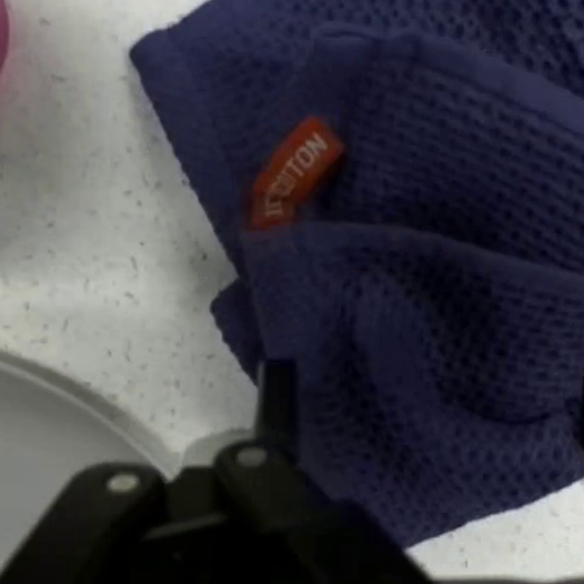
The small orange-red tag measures 1.5 centimetres across.
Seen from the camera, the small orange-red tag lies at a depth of 20.4 centimetres.
